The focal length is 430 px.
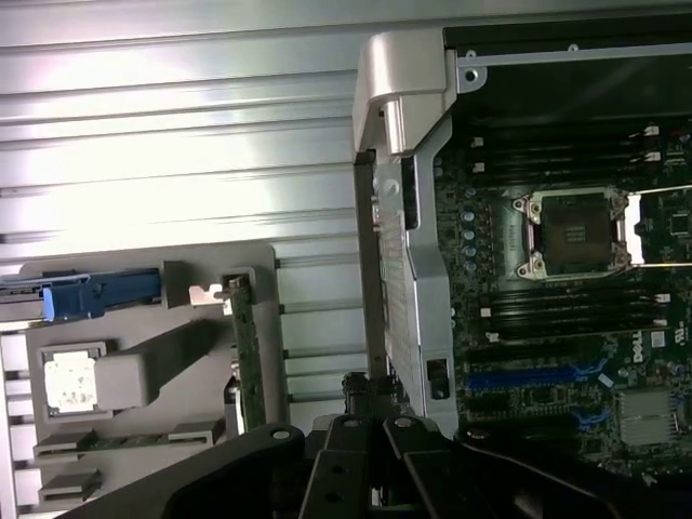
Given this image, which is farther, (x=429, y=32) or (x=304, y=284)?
(x=304, y=284)

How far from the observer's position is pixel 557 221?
1.161 feet

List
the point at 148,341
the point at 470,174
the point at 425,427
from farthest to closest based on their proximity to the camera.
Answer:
1. the point at 470,174
2. the point at 148,341
3. the point at 425,427

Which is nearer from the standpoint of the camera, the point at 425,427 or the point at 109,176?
the point at 425,427

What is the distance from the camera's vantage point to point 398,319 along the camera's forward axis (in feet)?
0.905

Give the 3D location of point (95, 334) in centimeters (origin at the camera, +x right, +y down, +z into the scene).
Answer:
(-21.5, 6.0, 36.4)

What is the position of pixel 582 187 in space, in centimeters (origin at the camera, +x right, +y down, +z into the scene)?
(19.9, -6.5, 35.4)

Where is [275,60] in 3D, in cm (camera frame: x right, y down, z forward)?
(-6.0, -17.6, 36.5)

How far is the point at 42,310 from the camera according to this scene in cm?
21.5

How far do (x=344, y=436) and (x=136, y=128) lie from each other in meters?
0.359

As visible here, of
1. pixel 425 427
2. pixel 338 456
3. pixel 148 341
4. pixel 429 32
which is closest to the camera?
pixel 338 456

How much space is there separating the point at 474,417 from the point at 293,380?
158 millimetres

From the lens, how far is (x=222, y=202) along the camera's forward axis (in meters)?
0.369

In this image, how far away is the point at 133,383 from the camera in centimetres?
22.6

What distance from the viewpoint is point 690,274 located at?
0.359 meters

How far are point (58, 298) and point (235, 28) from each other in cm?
27.3

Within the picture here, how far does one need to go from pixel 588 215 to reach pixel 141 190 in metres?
0.383

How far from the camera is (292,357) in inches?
14.73

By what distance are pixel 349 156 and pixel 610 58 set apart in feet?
0.673

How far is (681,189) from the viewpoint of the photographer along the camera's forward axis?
35.6 cm

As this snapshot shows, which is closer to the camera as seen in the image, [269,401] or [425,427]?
[425,427]

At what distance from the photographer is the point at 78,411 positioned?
1.158 ft

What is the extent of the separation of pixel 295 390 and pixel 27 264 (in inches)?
10.12
